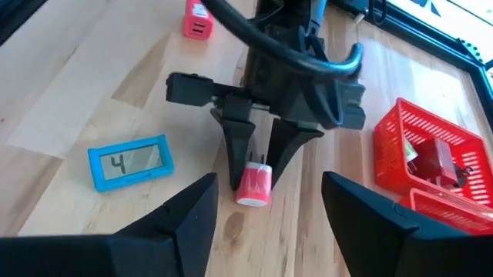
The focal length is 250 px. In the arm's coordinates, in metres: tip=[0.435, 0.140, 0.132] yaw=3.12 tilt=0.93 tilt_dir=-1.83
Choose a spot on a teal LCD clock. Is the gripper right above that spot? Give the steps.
Teal LCD clock: pixel (127, 164)
Going straight down, the gripper lands at: (216, 232)
Offset right in the picture: about -0.083 m
Offset up in the picture: about 0.047 m
Picture right, in the arm's axes = (cos(yaw), sin(yaw)) = (cos(3.12), sin(3.12)) = (-1.000, 0.022)
Picture up, in the arm's axes = (-sin(yaw), cos(yaw)) = (-0.022, -1.000)
Move = offset right * picture right + offset up * picture up = -0.083 * (-1.000, 0.022) + 0.047 * (-0.022, -1.000) = (0.082, -0.049) m
Target = tip + move = (0.435, 0.140) + (0.082, -0.049) = (0.517, 0.091) m
Distance to move = sqrt(0.082^2 + (-0.049)^2) = 0.096 m
Lined up (within 0.02 m)? 0.096 >= 0.02, so no
